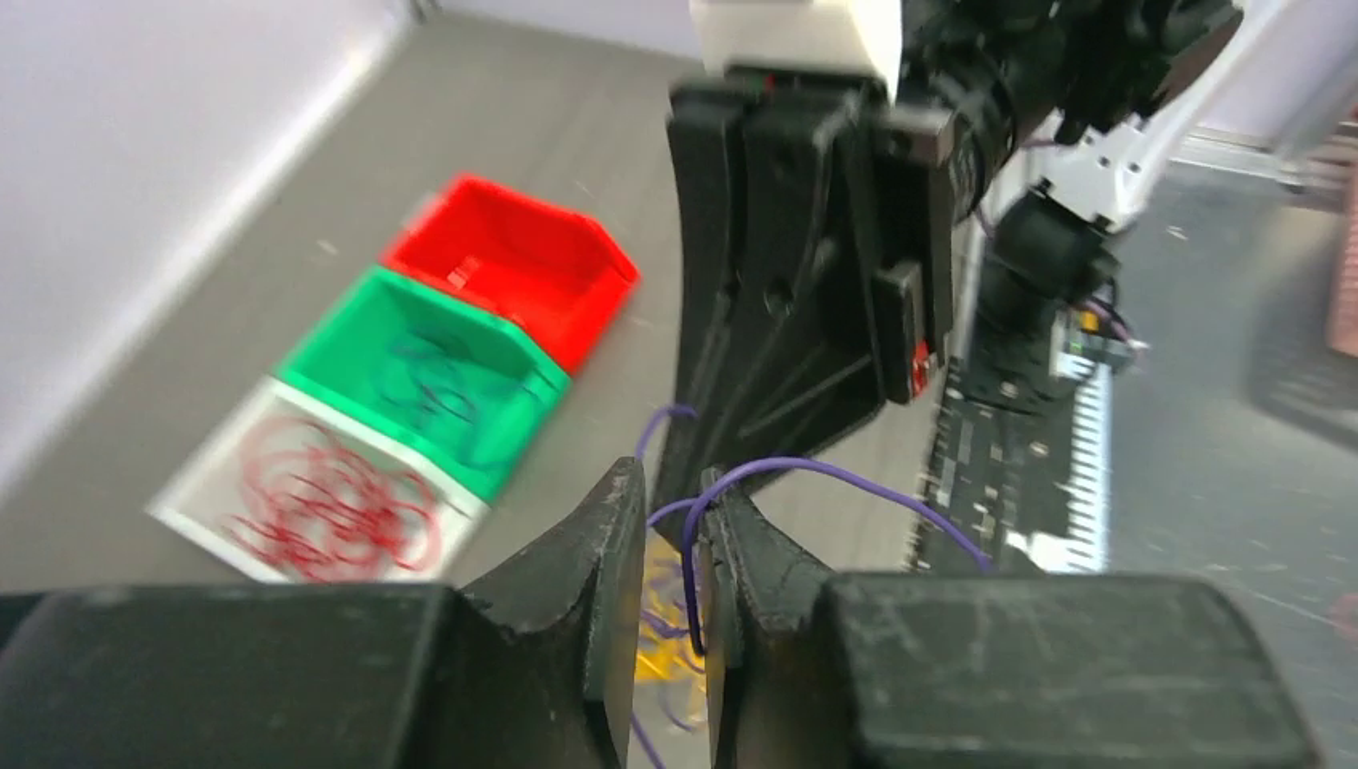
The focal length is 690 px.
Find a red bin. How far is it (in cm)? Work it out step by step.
Position in the image: (516, 255)
Edges: (431, 209), (613, 315)
Apparent size = √((613 − 431)² + (315 − 209)²) = 211 px
True size ≈ 18.5 cm
Distance from the camera = focal length × true size ÷ apparent size = 690 × 18.5 ÷ 211 = 60.5 cm
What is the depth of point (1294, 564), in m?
0.504
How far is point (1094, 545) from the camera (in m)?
0.516
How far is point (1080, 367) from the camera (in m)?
0.593
